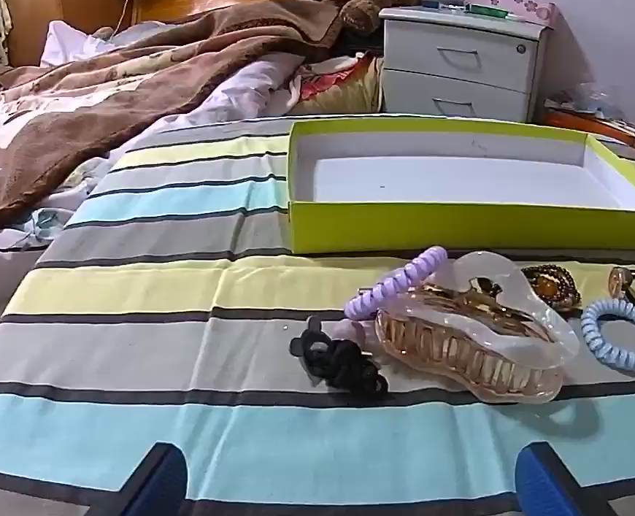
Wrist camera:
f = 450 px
What is the depth value of point column 138, row 333 in inches?
8.4 inches.
Is the black scrunchie @ column 338, row 362 farther from the camera than the empty lime-green box @ column 473, row 234? Return a boolean.
False
depth from camera for the white nightstand @ column 466, row 63
(in inches)
38.9 inches.
Estimate how far from the lens the watch @ column 622, row 279 is. (in inches)
8.5 inches.
For point column 266, row 7 and point column 544, row 215, how much farther from the camera is the first in inches?
34.5 inches.
Guess how far point column 195, row 34 is from the lens. (in inches)
48.8 inches.
Measure point column 266, row 7 to the white nightstand @ column 466, row 63, straight line. (in inches)
22.3 inches.
What's the distance from my viewpoint to point column 451, row 307 in inches?
7.0 inches.
